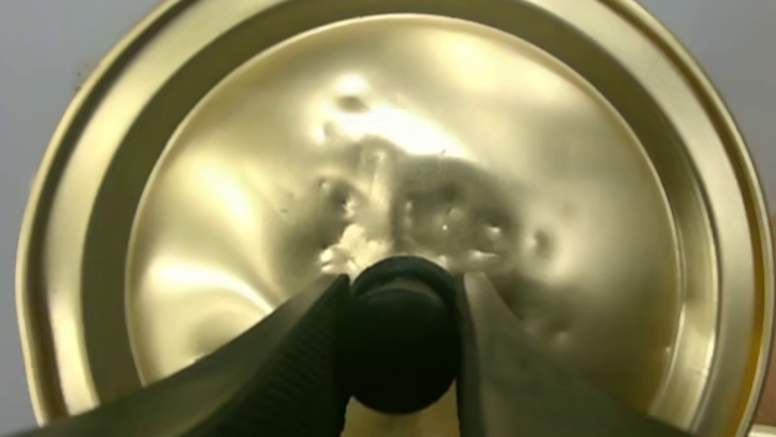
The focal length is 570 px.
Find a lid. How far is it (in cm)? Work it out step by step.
Position in the image: (363, 93)
Opposite edges: (44, 159), (762, 207)
Span in pixels = √((762 − 44)² + (207 − 159)²) = 720 px
Physical span ≈ 16.0 cm
Distance from the camera = focal length × physical span ÷ span in pixels = 570 × 16.0 ÷ 720 = 12.7 cm
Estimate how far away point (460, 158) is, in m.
0.138
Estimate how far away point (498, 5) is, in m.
0.131
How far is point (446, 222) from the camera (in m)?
0.138
